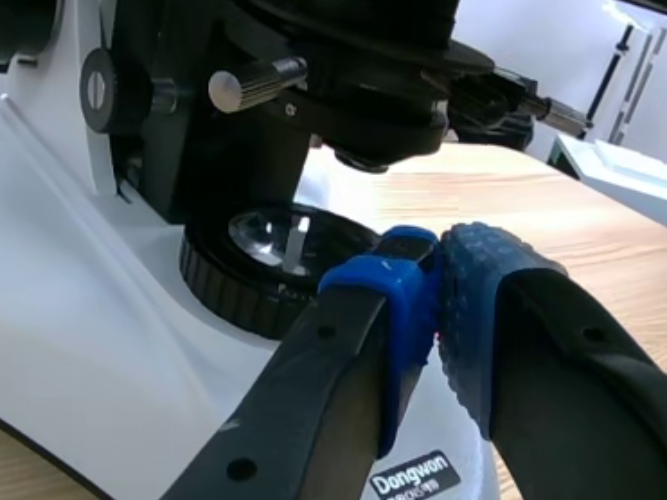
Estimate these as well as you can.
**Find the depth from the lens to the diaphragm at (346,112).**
Looks like 16.1 cm.

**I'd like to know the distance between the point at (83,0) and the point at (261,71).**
Around 11.7 cm, point to point.

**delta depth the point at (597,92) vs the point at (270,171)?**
by 222.1 cm

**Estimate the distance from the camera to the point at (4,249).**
20.9 cm, roughly.

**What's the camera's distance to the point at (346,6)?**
That's 16.0 cm.

